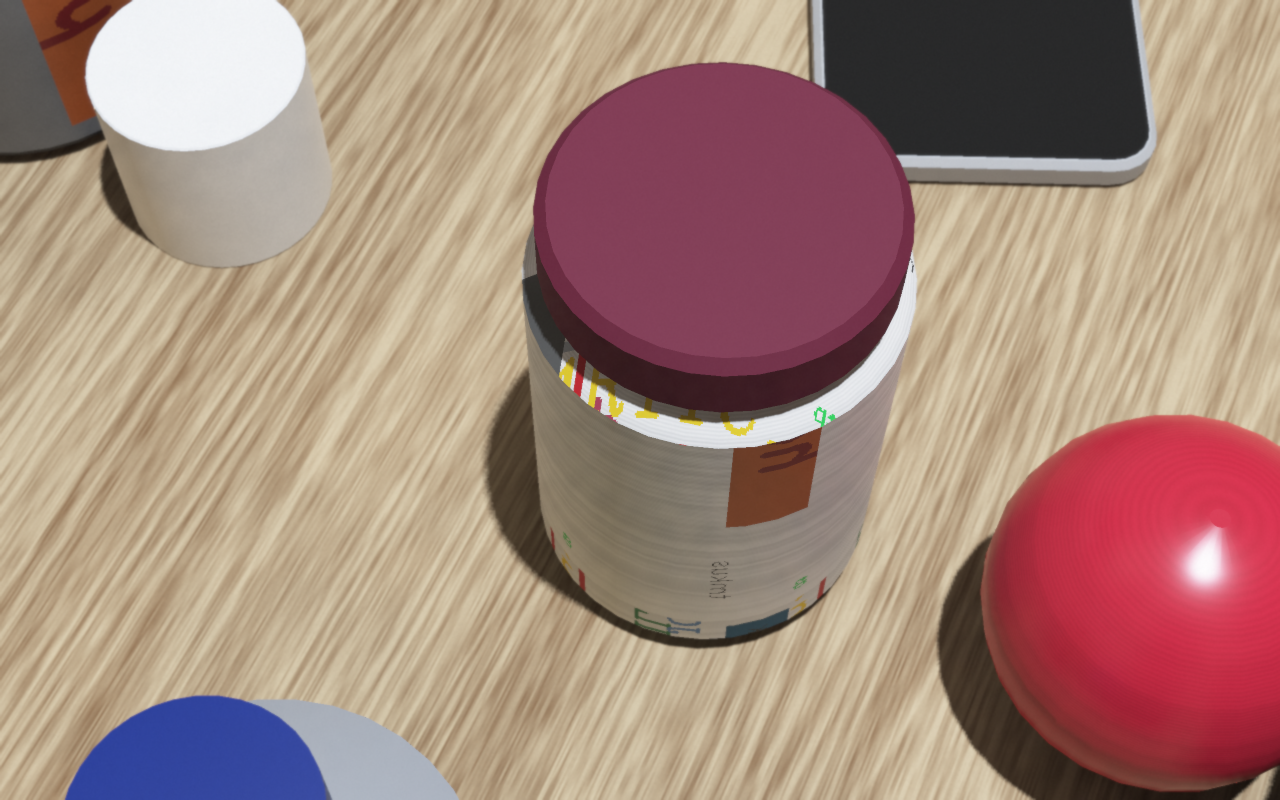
Q1. which of the spot at pixel 738,468 and the spot at pixel 944,1 does the camera see from farther away
a: the spot at pixel 944,1
b: the spot at pixel 738,468
A1. a

Q2. Along the viewing direction, how far away is the cylinder @ 212,126?
a: 39 centimetres
b: 11 centimetres
c: 20 centimetres
A2. a

Q3. As seen in the photo, which lies farther from the camera: the spot at pixel 885,178 or the spot at pixel 326,95?
a: the spot at pixel 326,95
b: the spot at pixel 885,178
A3. a

Q4. what depth is the ball @ 1145,602 at
a: 51 centimetres
b: 32 centimetres
c: 82 centimetres
A4. b

Q5. camera to the jar @ 714,342 distance pls
a: 14 centimetres
b: 7 centimetres
c: 3 centimetres
d: 29 centimetres
A5. d

Q6. distance from the jar @ 714,342 to the cylinder @ 212,126?
a: 31 centimetres
b: 14 centimetres
A6. b

Q7. Find the depth of the spot at pixel 654,582.
a: 35 centimetres
b: 64 centimetres
c: 213 centimetres
d: 117 centimetres
A7. a

Q8. What depth does the camera see the spot at pixel 1231,225 at?
a: 29 centimetres
b: 43 centimetres
A8. b

